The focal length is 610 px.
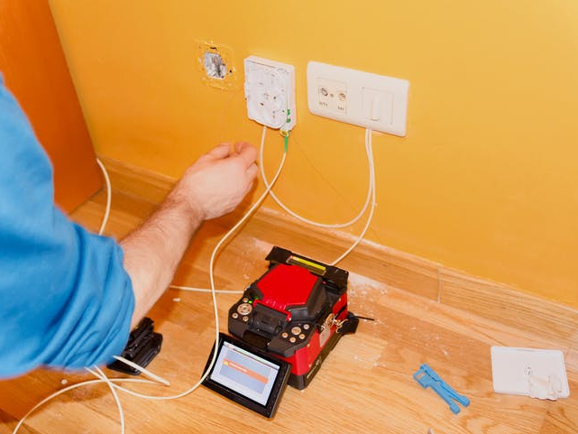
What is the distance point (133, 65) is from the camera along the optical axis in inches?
44.0

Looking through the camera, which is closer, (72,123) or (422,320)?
(422,320)

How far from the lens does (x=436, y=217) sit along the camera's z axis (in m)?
0.94

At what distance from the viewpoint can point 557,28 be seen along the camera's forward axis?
706 mm

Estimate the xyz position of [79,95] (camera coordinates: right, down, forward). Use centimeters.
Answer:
(-42, -24, 123)

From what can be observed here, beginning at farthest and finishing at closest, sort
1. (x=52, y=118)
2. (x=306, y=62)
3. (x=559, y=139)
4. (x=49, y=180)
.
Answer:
(x=52, y=118)
(x=306, y=62)
(x=559, y=139)
(x=49, y=180)

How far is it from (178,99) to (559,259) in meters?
0.69

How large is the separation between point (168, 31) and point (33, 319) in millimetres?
634

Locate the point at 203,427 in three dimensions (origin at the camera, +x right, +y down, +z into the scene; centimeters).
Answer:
(-12, 29, 85)

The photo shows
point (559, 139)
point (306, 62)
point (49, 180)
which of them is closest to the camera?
point (49, 180)

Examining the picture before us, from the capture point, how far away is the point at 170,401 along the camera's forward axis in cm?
89

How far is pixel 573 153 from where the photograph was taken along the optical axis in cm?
77

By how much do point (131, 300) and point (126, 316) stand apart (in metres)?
0.02

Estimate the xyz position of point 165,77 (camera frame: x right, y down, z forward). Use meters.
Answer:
(-0.22, -0.25, 1.09)

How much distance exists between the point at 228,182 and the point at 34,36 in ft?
1.75

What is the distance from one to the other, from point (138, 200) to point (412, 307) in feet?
2.02

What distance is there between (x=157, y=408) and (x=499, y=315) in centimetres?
54

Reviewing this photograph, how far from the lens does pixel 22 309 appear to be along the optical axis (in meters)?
0.53

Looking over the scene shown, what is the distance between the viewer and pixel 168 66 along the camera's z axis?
1.07 m

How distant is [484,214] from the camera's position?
0.89 meters

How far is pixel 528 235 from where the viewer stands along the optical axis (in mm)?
873

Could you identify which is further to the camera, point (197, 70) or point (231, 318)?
point (197, 70)

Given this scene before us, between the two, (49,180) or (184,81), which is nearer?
(49,180)
